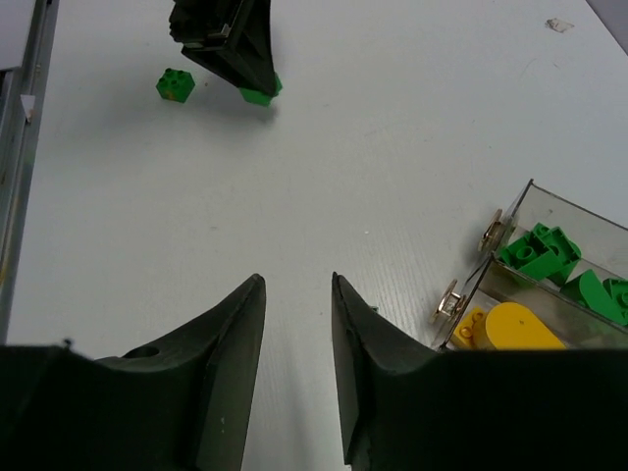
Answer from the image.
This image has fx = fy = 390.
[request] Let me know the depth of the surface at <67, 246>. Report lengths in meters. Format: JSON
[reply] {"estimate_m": 0.392}
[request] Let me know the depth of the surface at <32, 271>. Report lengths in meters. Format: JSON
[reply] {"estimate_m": 0.384}
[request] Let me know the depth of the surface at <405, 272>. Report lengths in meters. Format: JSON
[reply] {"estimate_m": 0.354}
